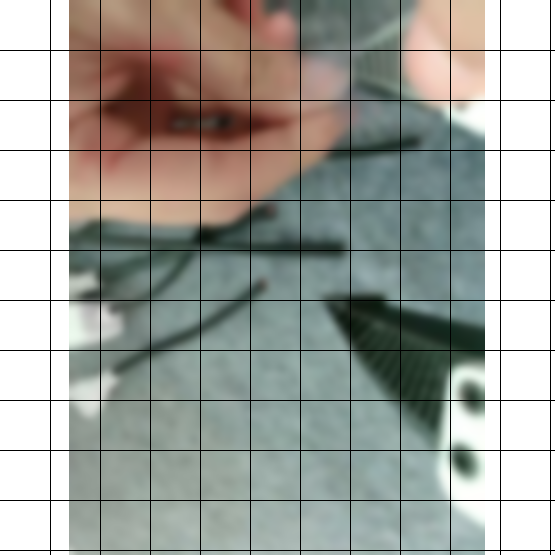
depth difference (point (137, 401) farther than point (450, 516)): 3.4 centimeters
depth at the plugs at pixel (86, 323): 18.8 centimeters
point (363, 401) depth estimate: 15.8 centimeters
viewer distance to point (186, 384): 18.3 centimeters
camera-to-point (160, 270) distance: 16.7 centimeters
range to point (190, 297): 16.7 centimeters
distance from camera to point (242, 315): 16.2 centimeters
